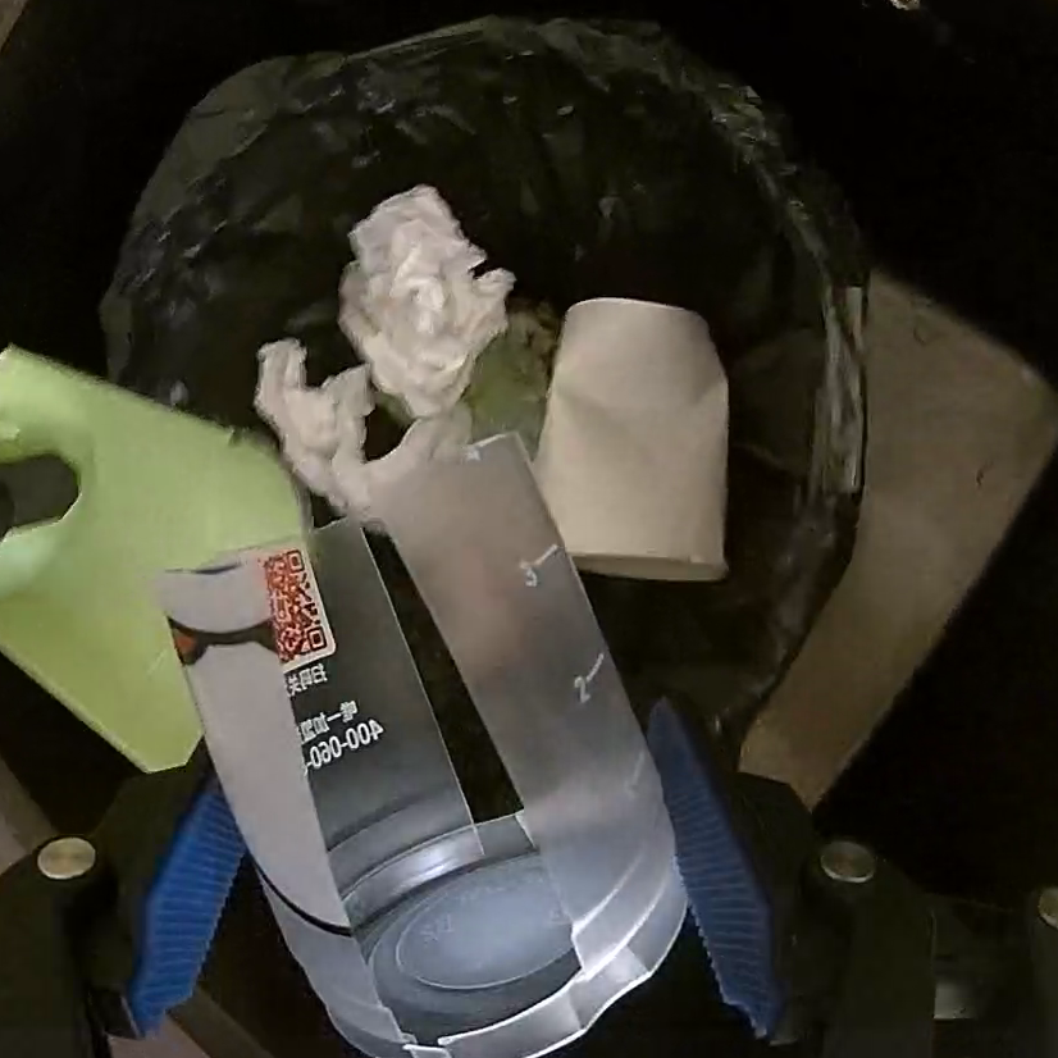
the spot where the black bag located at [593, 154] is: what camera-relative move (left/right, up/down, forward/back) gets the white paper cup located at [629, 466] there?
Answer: Left 1.0cm, up 10.0cm, back 1.0cm.
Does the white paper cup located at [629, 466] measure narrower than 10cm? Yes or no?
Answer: Yes.
